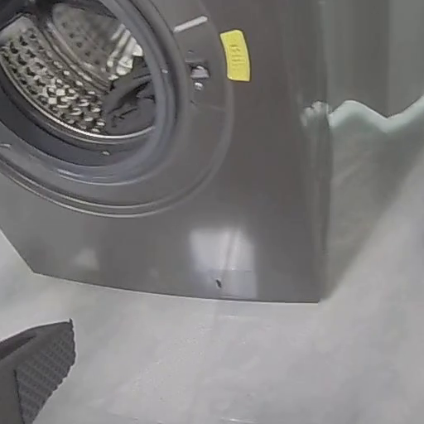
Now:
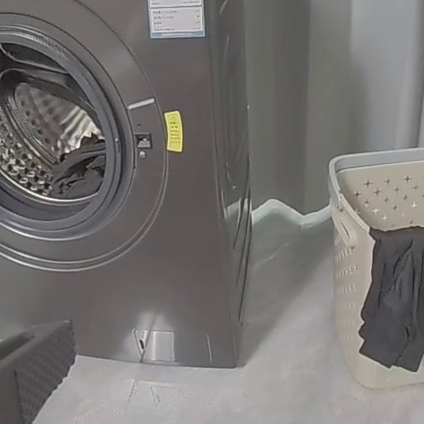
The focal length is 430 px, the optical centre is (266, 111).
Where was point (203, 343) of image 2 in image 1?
[285, 280]
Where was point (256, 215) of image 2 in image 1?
[334, 120]
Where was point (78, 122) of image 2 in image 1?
[126, 40]
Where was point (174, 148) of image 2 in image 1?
[238, 77]
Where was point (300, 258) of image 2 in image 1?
[385, 169]
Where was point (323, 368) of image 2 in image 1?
[415, 300]
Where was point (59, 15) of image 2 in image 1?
out of view
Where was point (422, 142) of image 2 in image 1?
out of view
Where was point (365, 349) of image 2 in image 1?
out of view
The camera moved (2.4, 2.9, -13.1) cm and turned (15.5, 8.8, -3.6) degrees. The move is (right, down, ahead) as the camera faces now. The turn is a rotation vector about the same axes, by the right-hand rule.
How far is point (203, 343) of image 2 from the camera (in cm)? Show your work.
Same point in image 1: (285, 280)
Lens distortion: too large to triangulate
Depth ≈ 68.0 cm
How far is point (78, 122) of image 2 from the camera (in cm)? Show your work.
Same point in image 1: (126, 40)
Lens distortion: too large to triangulate
Depth ≈ 87.1 cm
